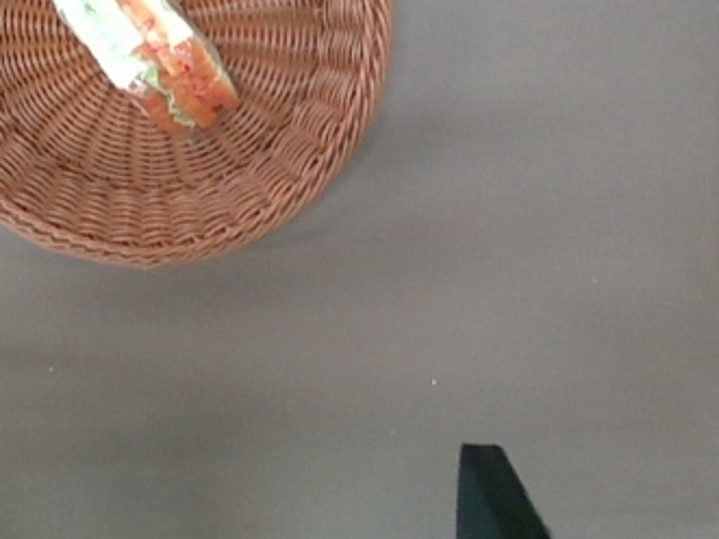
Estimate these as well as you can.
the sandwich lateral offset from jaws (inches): 2.4 left
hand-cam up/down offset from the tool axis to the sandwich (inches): 3.6 up
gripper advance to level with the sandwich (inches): 11.0
